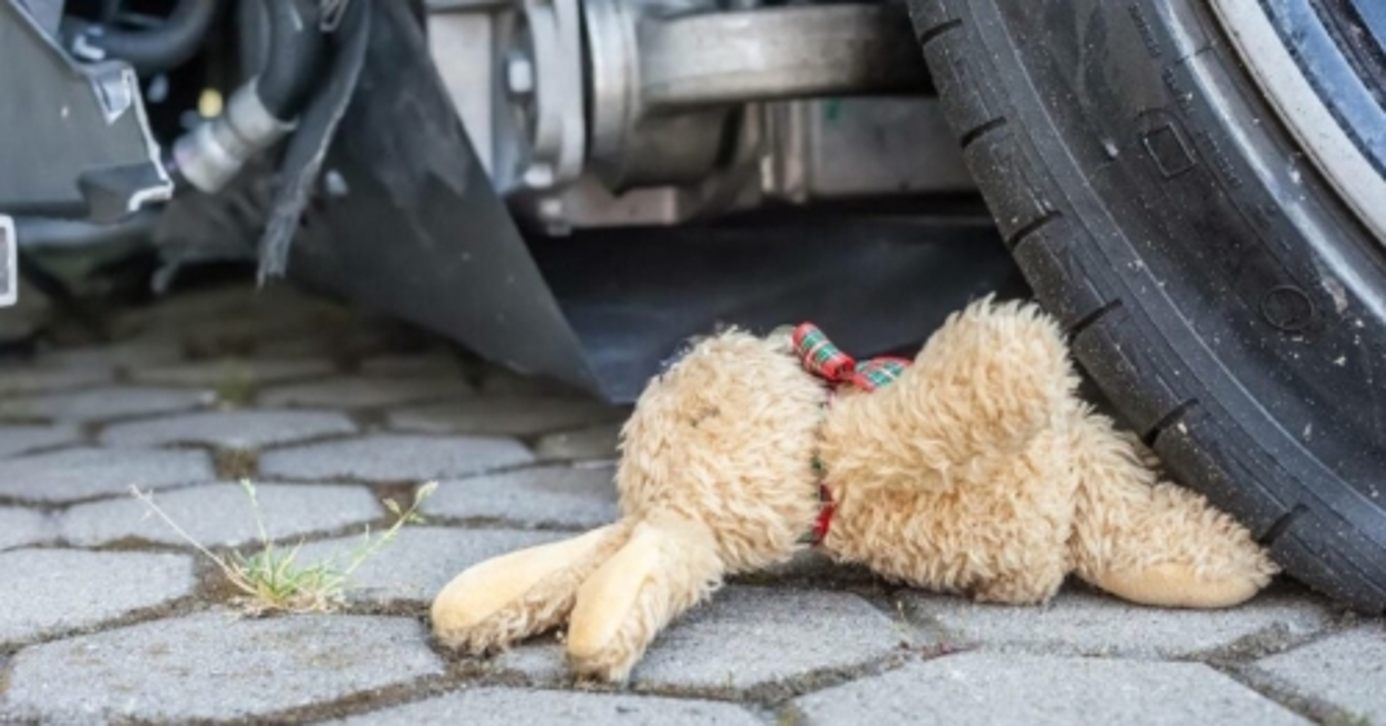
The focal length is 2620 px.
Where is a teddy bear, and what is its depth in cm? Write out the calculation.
Position in the image: (857, 491)
Edge pixels: (442, 591), (1248, 533)
Span in the image = √((1248 − 442)² + (591 − 533)²) = 808 px
True span ≈ 34.7 cm
Distance from the camera = focal length × true span / span in the image = 2620 × 34.7 / 808 = 112.5 cm
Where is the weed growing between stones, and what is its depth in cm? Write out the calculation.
Position in the image: (284, 563)
Edge pixels: (151, 511), (422, 519)
Span in the image = √((422 − 151)² + (519 − 511)²) = 271 px
True span ≈ 11.9 cm
Distance from the camera = focal length × true span / span in the image = 2620 × 11.9 / 271 = 115.0 cm
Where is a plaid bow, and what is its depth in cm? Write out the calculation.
Position in the image: (841, 361)
Edge pixels: (794, 344), (896, 378)
Span in the image = √((896 − 794)² + (378 − 344)²) = 108 px
True span ≈ 4.7 cm
Distance from the camera = focal length × true span / span in the image = 2620 × 4.7 / 108 = 114.0 cm
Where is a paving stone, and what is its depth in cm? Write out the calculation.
Position in the image: (1118, 622)
Edge pixels: (924, 622), (1323, 622)
Span in the image = 1323 − 924 = 399 px
True span ≈ 17.0 cm
Distance from the camera = focal length × true span / span in the image = 2620 × 17.0 / 399 = 111.6 cm
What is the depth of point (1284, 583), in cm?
116.3
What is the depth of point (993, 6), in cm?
118.3
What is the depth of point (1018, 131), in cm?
117.3
